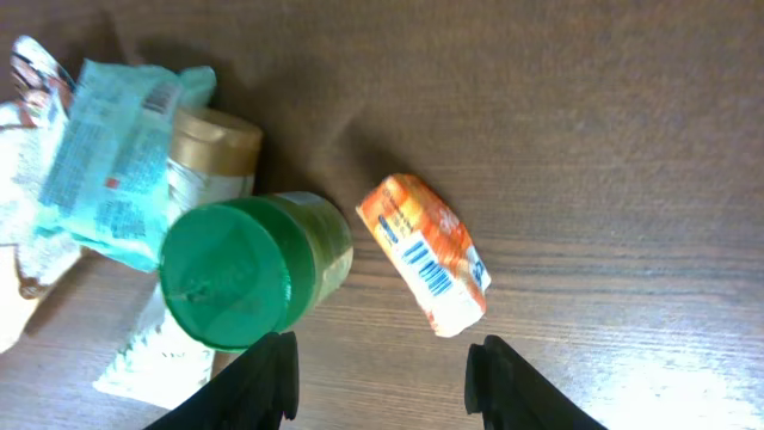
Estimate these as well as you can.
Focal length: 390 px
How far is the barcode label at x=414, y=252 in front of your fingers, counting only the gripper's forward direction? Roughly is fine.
8 centimeters
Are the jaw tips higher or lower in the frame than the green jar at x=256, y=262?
lower
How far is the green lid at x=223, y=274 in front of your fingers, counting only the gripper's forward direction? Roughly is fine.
7 centimeters
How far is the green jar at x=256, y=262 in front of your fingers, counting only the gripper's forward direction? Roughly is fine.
7 centimeters
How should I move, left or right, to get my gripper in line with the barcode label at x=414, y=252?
right
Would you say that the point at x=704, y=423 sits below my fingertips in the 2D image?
yep
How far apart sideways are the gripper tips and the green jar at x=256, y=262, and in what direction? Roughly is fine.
5 centimeters left
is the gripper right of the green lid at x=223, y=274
yep
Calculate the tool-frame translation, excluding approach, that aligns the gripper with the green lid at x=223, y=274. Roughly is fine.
7 centimeters left and 2 centimeters down
